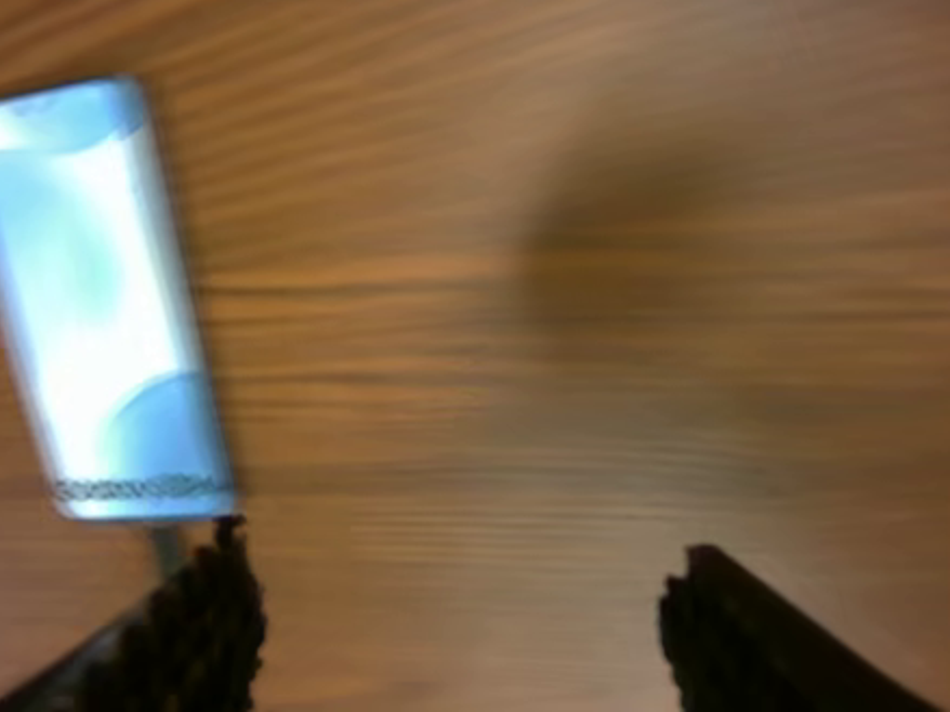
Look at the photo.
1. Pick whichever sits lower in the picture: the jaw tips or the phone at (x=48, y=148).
the jaw tips
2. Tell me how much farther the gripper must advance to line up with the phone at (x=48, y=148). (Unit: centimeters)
16 cm
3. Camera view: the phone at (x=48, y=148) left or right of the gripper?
left
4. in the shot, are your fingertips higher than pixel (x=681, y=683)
yes
